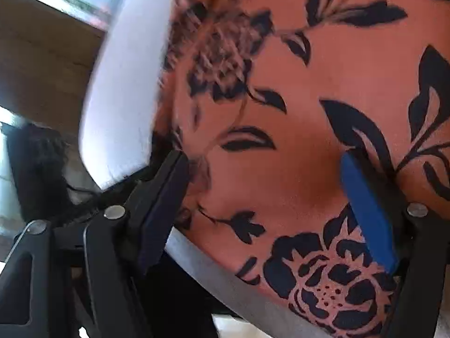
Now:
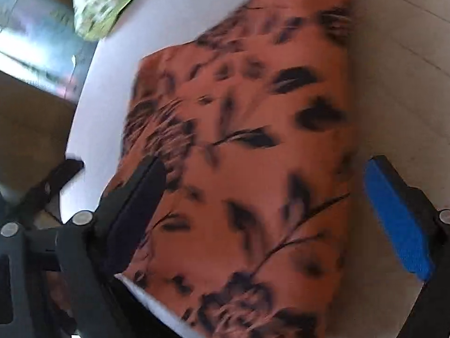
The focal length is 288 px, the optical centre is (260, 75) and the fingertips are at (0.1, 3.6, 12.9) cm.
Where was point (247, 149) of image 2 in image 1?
[352, 30]
